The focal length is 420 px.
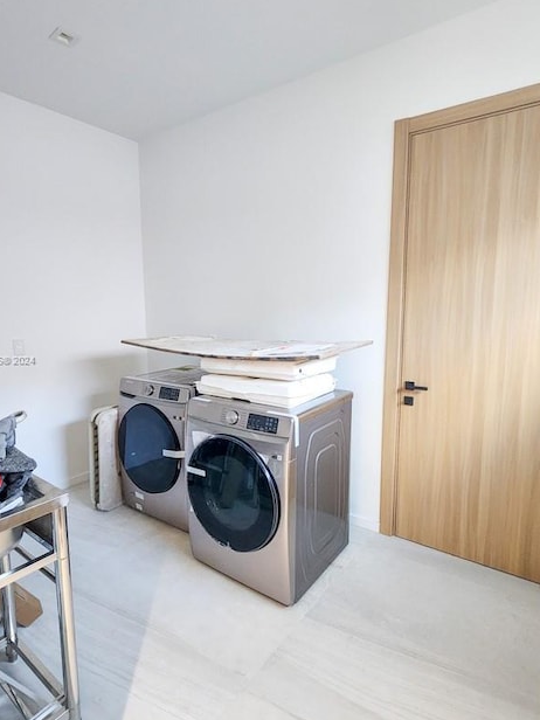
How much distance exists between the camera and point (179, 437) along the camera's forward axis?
2.41 m

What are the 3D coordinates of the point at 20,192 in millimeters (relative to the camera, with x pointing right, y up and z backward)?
(-1623, 1089, -2698)

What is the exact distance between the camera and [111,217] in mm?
3252

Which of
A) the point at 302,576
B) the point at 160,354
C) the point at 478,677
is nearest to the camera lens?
the point at 478,677

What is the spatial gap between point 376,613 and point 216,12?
2.82m

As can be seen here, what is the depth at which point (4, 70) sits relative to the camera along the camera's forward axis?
7.60 ft

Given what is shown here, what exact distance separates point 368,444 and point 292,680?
1265mm

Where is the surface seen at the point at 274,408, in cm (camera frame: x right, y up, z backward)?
(1, -22, -191)

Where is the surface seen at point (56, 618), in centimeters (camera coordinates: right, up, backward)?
(-97, -117, -188)

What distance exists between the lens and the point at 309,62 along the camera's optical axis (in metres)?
2.34

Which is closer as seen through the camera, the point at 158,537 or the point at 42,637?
the point at 42,637

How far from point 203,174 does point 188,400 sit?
1719 mm

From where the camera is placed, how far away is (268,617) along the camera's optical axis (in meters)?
1.89

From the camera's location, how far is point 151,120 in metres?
3.02

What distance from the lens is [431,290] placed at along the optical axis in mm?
2231

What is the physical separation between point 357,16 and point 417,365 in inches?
67.0

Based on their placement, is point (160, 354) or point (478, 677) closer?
point (478, 677)

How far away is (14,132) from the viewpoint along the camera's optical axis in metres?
2.64

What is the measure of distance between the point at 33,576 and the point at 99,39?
279 cm

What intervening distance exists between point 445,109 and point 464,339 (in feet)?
3.70

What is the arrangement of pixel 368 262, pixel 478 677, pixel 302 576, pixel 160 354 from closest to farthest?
pixel 478 677
pixel 302 576
pixel 368 262
pixel 160 354

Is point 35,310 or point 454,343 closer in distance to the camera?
point 454,343

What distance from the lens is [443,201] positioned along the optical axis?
2.14 meters
